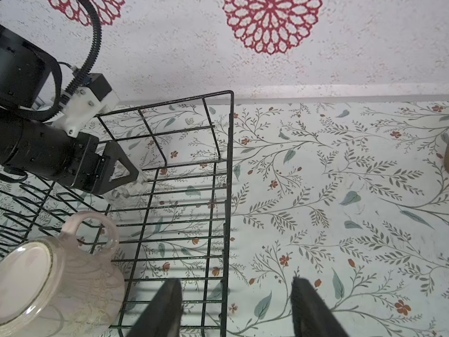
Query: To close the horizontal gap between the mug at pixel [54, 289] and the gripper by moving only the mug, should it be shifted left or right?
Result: right
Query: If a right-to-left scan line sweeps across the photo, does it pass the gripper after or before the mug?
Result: before
